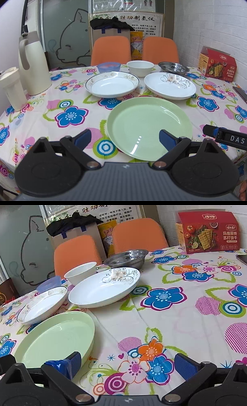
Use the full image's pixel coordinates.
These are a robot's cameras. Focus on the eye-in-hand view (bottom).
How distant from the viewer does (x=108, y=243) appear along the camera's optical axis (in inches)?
50.69

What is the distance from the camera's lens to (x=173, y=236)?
1.136 m

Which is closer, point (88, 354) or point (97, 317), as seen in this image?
point (88, 354)

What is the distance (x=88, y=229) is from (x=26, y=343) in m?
1.166

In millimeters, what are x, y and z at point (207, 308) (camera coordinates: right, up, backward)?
(138, -2, -225)

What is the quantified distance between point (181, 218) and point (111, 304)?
389 millimetres

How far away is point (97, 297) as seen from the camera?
1.201ft

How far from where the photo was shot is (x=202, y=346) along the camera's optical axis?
17.1cm

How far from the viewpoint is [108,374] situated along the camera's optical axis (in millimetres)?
177

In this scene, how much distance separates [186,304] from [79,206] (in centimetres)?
144.2

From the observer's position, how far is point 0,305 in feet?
4.613

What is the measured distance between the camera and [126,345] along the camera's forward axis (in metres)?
0.212

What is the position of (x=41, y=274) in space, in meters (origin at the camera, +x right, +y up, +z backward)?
(-0.932, 0.366, -1.537)

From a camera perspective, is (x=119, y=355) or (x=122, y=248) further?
(x=122, y=248)

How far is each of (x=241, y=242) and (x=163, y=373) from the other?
1.919ft

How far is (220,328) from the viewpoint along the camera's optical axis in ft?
0.602

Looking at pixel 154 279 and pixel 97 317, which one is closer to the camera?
pixel 97 317
